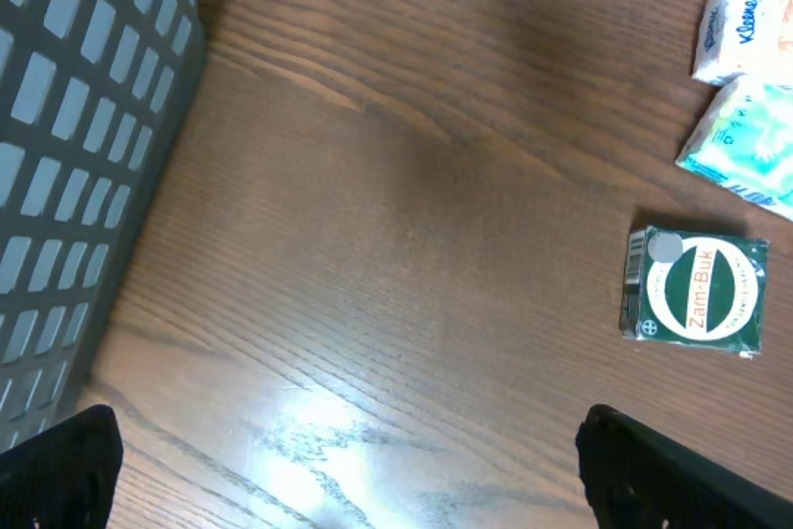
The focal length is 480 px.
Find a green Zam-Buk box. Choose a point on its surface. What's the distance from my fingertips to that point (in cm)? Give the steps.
Where the fingertips would meet: at (338, 434), depth ≈ 9.5 cm
Green Zam-Buk box: at (695, 272), depth ≈ 25.6 cm
Ahead = object depth − fingertip depth = 25.6 − 9.5 = 16.1 cm
Right of the fingertips ≈ 19.2 cm
Down from the fingertips ≈ -3.0 cm
Distance = √(ahead² + right² + down²) = √(16.1² + 19.2² + (-3.0)²) = 25.2 cm
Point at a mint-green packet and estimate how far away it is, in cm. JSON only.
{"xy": [746, 149], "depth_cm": 25.2}
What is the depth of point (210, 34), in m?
0.33
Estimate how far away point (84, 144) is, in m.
0.22
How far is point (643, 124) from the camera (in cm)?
28.7
